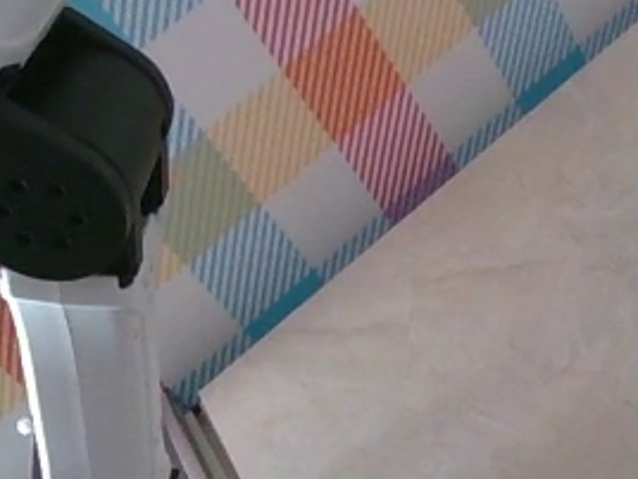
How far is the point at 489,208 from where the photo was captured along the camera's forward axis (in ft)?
2.568

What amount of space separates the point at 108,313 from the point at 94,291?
0.46 inches

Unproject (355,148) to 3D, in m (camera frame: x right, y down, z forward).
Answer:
(0.036, -0.084, 0.876)

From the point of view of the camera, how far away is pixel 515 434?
58.1 cm

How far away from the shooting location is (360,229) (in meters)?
0.906

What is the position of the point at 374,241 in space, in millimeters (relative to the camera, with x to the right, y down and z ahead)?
(56, 3, 916)

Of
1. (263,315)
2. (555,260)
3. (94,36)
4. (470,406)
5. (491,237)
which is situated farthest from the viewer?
(263,315)

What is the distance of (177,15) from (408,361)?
337mm

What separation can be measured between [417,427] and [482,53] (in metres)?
0.407

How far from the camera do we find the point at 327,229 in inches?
35.14

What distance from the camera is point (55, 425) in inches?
17.75

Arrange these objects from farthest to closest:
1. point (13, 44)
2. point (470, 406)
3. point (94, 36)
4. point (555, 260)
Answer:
point (555, 260), point (470, 406), point (94, 36), point (13, 44)

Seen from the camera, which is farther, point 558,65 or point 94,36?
point 558,65

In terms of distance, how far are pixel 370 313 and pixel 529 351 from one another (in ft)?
0.578

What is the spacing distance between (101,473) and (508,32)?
1.974 feet

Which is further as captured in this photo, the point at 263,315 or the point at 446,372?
the point at 263,315

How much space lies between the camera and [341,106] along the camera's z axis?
856 millimetres

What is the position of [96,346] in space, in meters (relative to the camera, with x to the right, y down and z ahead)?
(-0.096, 0.047, 0.416)

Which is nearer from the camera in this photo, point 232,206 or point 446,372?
point 446,372

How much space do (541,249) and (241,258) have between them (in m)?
0.293

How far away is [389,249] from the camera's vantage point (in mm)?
827

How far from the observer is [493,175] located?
0.816 m

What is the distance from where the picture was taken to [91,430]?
45.3 centimetres
